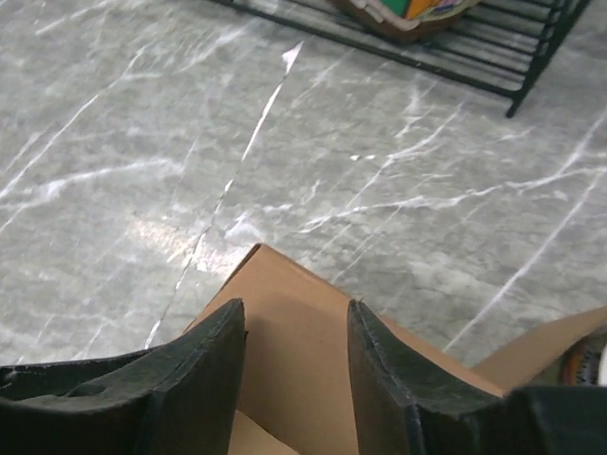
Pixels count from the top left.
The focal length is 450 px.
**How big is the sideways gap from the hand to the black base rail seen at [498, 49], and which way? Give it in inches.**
That's 5.2 in right.

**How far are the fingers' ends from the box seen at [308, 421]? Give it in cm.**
3.8 cm.

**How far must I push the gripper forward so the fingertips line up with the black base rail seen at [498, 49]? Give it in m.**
Close to 0.223 m.

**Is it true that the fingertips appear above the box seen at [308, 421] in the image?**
Yes.

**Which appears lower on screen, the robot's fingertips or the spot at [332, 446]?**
The spot at [332, 446] is lower in the image.

